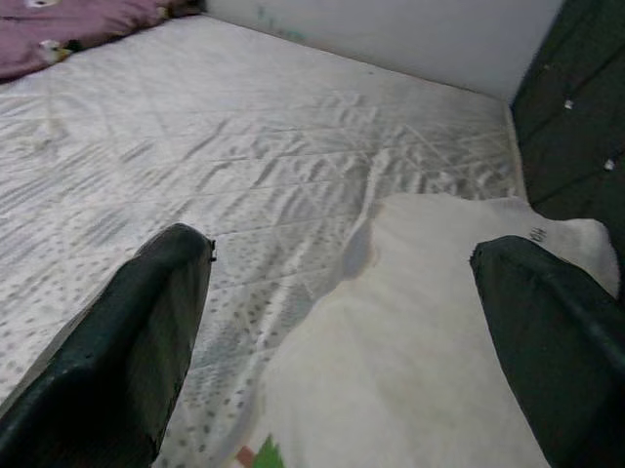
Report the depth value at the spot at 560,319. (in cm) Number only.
7.0
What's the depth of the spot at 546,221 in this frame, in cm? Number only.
49.6
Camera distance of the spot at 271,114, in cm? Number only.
89.3
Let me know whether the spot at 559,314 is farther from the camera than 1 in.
yep
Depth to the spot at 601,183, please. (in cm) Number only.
56.5
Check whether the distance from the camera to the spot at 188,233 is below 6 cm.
nope
